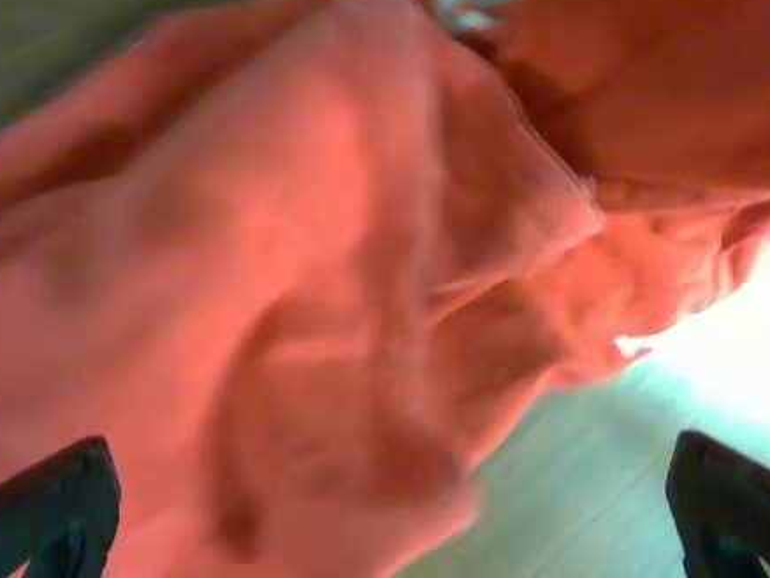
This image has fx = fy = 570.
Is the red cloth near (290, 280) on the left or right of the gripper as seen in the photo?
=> Left for the red cloth near (290, 280).
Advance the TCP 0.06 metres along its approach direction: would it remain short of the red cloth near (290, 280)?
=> Yes.
